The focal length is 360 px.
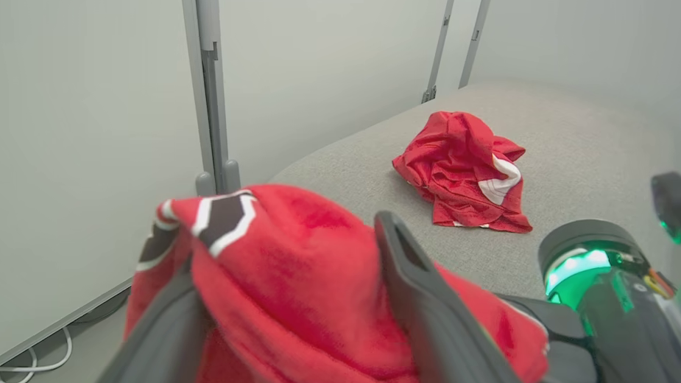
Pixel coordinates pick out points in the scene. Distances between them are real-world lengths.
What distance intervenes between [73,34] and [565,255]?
0.628 m

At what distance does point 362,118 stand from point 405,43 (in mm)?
308

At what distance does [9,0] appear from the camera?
15.92 inches

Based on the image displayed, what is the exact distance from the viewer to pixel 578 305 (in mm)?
141

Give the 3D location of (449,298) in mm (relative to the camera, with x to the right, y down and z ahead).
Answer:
(22, 22, 73)

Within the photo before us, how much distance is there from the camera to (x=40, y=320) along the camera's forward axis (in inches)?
22.73

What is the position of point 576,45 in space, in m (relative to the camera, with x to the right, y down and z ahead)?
(0.755, -0.469, 1.176)

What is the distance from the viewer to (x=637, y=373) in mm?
101

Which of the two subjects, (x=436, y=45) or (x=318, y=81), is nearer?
(x=318, y=81)

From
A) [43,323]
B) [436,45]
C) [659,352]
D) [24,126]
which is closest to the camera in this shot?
[659,352]

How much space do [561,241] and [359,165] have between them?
443 mm

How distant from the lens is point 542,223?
1.586ft

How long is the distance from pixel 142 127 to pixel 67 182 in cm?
15.1

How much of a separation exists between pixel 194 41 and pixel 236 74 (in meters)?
0.119

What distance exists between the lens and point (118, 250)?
0.662 m

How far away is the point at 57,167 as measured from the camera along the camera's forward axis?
52.2cm

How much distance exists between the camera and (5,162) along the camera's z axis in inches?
18.15

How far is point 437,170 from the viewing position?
0.478 m

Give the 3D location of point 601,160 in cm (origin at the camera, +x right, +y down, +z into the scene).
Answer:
(46.7, -5.6, 65.9)

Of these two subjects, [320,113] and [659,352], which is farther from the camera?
[320,113]

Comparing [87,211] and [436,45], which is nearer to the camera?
[87,211]

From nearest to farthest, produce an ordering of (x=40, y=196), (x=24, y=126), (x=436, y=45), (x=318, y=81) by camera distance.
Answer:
1. (x=24, y=126)
2. (x=40, y=196)
3. (x=318, y=81)
4. (x=436, y=45)

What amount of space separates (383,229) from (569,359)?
0.242 feet
